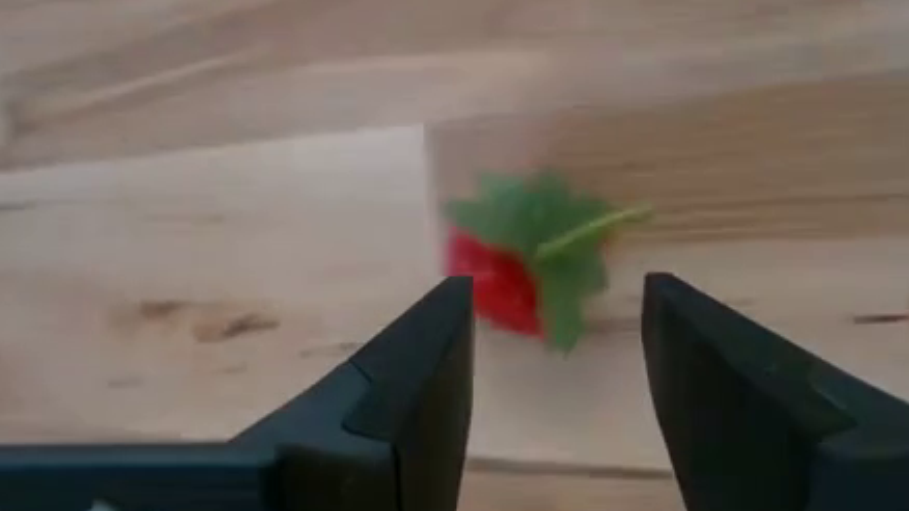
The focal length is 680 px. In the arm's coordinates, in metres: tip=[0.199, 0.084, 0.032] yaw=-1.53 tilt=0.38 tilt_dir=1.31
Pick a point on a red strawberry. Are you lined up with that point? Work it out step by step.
Red strawberry: pixel (501, 279)
Where the gripper would land: (627, 221)
Offset right in the picture ≈ -0.027 m
Offset up in the picture ≈ -0.014 m
Picture right, in the arm's axes = (cos(yaw), sin(yaw)) = (cos(-1.53), sin(-1.53)) = (0.041, -0.999)
Picture up, in the arm's axes = (-sin(yaw), cos(yaw)) = (0.999, 0.041)
Move = offset right * picture right + offset up * picture up = -0.027 * (0.041, -0.999) + (-0.014) * (0.999, 0.041) = (-0.015, 0.026) m
New position = tip + move = (0.199, 0.084) + (-0.015, 0.026) = (0.184, 0.110) m
Distance to move = sqrt((-0.015)^2 + 0.026^2) = 0.030 m
Lined up (within 0.02 m)? 0.030 >= 0.02, so no
